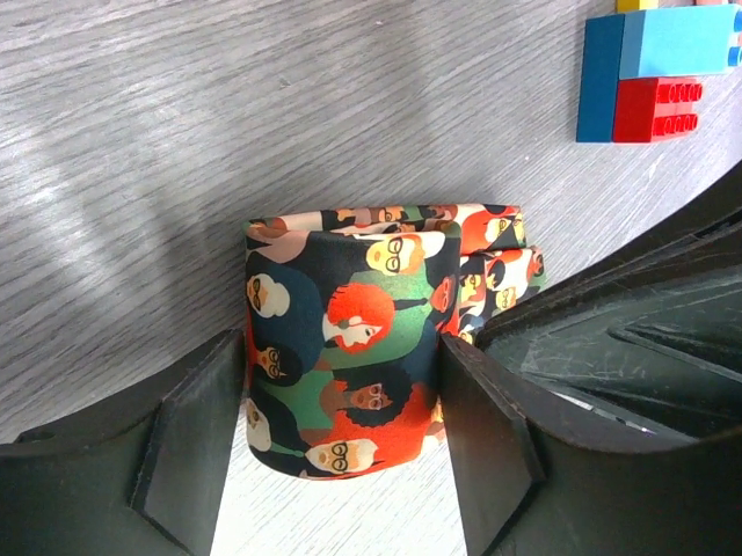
How far are you from the red block? Measure from the fingertips. (in centimetres) 21.6
